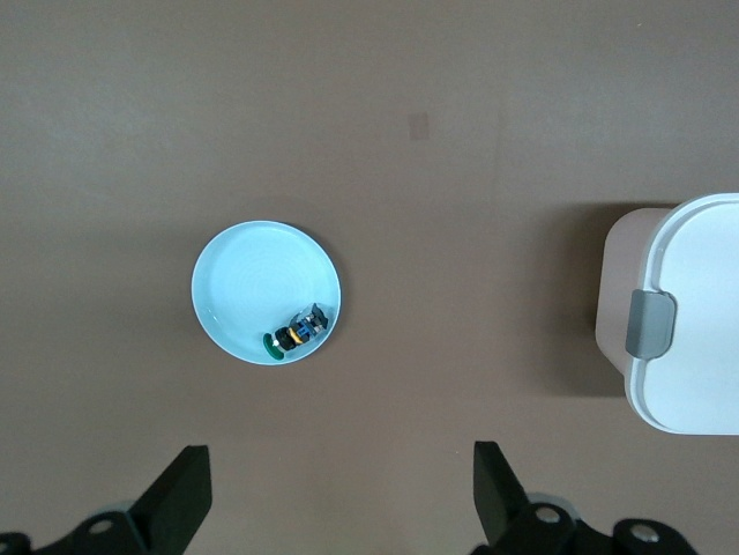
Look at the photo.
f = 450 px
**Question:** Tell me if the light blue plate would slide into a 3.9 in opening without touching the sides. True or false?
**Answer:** False

